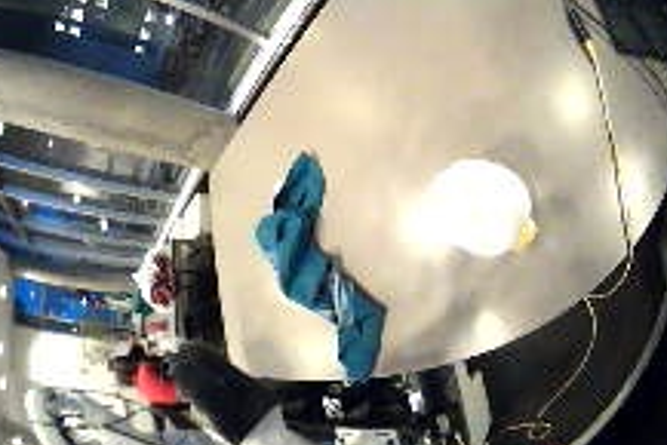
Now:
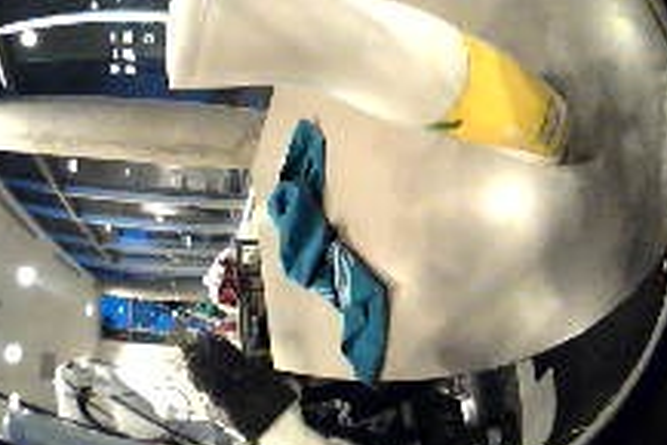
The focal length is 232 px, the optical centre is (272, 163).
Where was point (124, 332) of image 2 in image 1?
[36, 319]
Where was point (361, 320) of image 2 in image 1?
[355, 335]
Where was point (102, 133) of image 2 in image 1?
[48, 102]
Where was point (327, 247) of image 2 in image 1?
[326, 274]
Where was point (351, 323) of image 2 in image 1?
[347, 337]
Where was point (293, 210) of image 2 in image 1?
[294, 239]
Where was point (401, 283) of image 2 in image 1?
[394, 306]
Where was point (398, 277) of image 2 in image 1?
[391, 301]
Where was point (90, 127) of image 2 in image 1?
[38, 93]
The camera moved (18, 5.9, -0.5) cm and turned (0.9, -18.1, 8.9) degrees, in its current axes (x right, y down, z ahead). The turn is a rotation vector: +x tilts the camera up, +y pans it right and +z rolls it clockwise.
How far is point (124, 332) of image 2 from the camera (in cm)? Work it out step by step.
In image 1: (36, 319)
Lens distortion: too large to triangulate
Depth by eye ≈ 450.8 cm
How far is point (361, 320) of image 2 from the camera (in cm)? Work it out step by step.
In image 1: (355, 335)
Lens distortion: too large to triangulate
Depth by eye ≈ 29.6 cm
